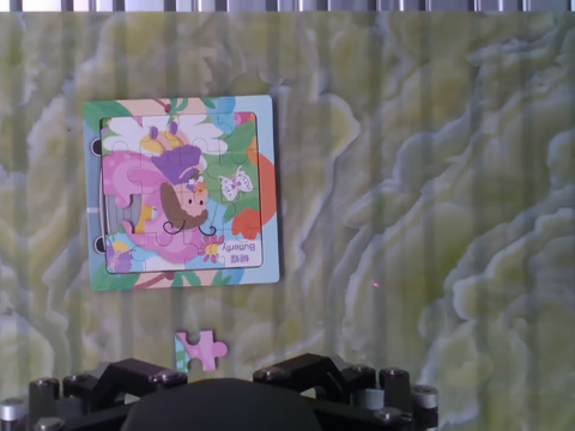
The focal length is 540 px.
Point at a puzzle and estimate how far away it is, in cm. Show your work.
Location: (180, 151)
Edges: (88, 196), (276, 188)
Size in the image = √((276 − 88)² + (196 − 188)²) = 188 px
True size ≈ 14.6 cm
Distance = focal length × true size / size in the image = 540 × 14.6 / 188 = 41.9 cm
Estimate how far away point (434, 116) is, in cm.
42.7
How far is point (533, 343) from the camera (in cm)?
42.8
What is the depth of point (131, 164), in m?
0.418
